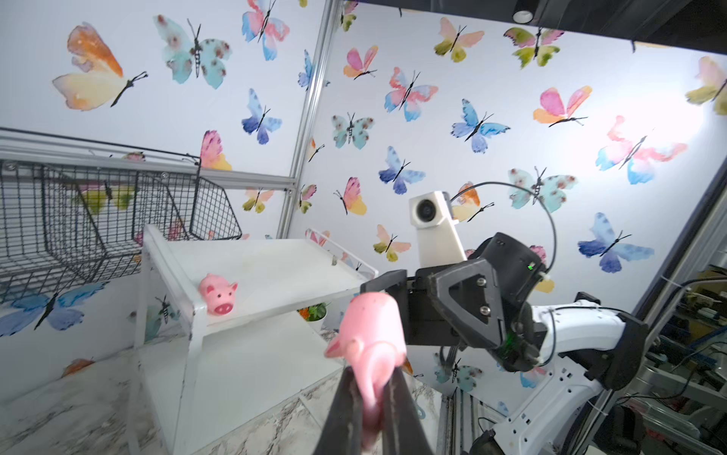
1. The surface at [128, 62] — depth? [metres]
The estimated depth of the surface at [128, 62] from the camera is 0.415 metres.
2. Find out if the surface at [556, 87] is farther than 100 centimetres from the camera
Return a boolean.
false
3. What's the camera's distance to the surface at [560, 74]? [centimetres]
The surface at [560, 74] is at a depth of 60.0 centimetres.
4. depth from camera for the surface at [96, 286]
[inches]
The depth of the surface at [96, 286] is 19.0 inches.
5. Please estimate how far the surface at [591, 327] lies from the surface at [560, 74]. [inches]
From the surface at [591, 327] to the surface at [560, 74] it is 21.9 inches.
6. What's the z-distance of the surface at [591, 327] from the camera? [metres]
The camera is separated from the surface at [591, 327] by 0.342 metres.
